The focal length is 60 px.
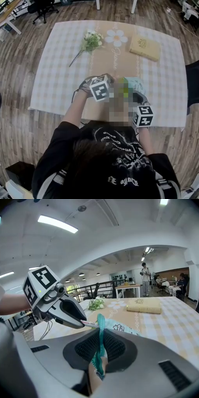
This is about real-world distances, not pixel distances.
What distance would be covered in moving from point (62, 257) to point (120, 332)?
16.613 feet

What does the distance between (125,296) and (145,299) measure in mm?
3101

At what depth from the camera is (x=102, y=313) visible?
0.43 meters

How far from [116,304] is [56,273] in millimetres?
5540

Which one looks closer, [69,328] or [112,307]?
[69,328]

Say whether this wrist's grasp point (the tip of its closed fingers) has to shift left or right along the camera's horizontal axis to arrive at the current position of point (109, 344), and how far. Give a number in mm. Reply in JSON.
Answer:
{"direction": "right", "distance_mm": 19}

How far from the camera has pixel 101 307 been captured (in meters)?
0.51

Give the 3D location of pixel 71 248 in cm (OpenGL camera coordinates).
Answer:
(-171.0, 302.2, -272.8)

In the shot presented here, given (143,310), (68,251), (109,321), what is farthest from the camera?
(68,251)

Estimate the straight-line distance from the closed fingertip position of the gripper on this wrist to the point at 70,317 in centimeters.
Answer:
8.4

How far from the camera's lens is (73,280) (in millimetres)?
4966

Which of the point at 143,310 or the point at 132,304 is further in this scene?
the point at 132,304

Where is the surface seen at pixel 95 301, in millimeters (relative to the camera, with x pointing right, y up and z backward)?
(-35, -27, -547)

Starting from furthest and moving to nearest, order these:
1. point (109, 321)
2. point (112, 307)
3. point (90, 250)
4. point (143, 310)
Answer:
point (90, 250) > point (112, 307) > point (143, 310) > point (109, 321)

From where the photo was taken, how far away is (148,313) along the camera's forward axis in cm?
28.3

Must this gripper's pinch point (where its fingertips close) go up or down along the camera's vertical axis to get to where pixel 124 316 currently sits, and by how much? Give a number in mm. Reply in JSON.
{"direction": "down", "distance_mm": 53}

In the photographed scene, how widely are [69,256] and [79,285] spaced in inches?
99.63

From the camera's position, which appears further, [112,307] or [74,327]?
[112,307]

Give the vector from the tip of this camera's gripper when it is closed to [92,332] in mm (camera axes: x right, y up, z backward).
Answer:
(-9, -2, 16)

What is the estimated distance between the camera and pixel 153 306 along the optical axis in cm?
27.2

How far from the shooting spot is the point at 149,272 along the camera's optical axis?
99.00 inches

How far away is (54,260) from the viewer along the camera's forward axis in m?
3.21

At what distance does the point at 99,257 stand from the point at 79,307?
2.96m

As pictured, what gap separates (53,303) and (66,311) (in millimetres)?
63

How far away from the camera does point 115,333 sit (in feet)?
0.27

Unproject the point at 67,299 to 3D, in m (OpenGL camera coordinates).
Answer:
(-0.102, -0.003, -0.174)

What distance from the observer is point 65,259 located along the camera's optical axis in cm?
328.8
